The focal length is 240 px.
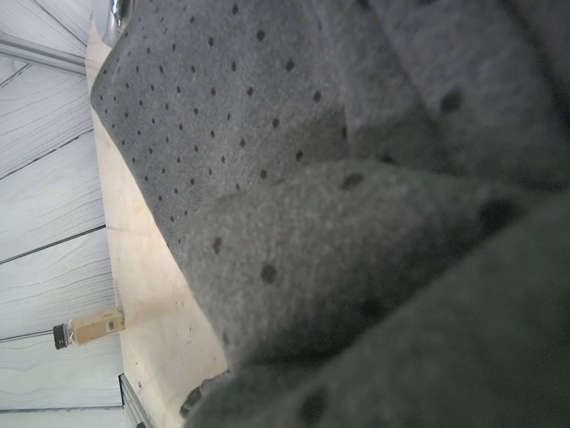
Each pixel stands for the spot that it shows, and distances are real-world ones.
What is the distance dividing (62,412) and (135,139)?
2.244 feet

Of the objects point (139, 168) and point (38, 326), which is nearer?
point (139, 168)

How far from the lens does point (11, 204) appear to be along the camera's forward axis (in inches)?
19.94

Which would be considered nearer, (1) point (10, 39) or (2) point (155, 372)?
(2) point (155, 372)

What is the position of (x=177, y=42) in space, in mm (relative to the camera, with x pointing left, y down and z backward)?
(67, -100, -157)

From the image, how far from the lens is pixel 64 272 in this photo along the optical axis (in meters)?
0.543

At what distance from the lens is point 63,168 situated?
1.824 ft

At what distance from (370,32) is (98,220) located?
0.700m

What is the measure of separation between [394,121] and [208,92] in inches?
4.28

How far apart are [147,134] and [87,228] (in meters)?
0.534

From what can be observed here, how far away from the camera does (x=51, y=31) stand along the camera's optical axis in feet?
1.638

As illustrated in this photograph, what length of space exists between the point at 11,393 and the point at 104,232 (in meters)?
0.339

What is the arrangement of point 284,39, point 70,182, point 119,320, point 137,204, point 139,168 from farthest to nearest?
1. point 70,182
2. point 119,320
3. point 137,204
4. point 139,168
5. point 284,39

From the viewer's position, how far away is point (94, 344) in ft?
1.859

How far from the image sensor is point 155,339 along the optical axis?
13.45 inches

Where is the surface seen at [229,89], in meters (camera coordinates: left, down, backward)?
(0.028, -0.059, -0.125)

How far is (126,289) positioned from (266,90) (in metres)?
0.489

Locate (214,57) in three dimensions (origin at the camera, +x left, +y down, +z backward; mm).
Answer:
(38, -78, -133)

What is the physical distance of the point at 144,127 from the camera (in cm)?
18.8

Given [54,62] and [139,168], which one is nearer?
[139,168]

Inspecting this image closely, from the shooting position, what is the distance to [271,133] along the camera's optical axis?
0.349 feet

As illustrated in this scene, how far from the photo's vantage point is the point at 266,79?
0.107 metres

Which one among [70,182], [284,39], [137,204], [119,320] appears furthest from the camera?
[70,182]
